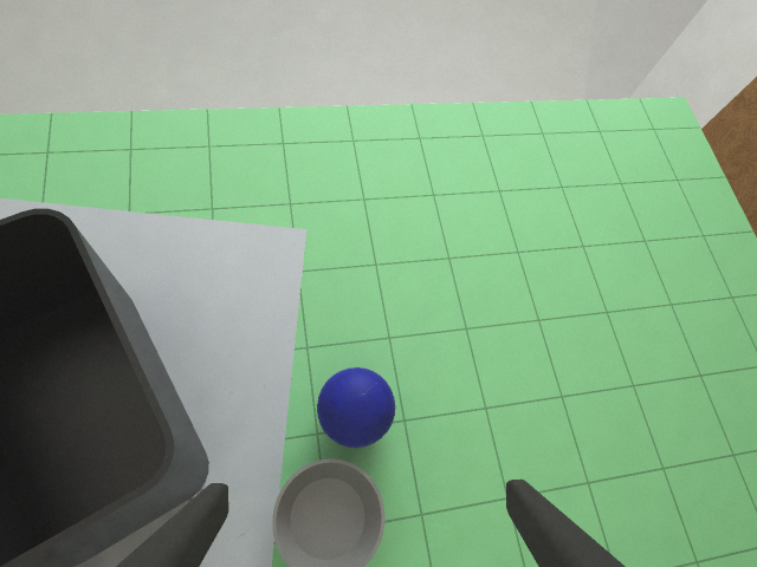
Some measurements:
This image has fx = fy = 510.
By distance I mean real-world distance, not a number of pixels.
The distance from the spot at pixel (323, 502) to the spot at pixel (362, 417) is 0.051 metres.
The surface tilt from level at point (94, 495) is 0°.
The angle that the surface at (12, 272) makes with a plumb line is 0°.
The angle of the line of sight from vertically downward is 25°.
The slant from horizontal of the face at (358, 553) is 66°.
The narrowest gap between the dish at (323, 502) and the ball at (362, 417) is 0.007 metres.
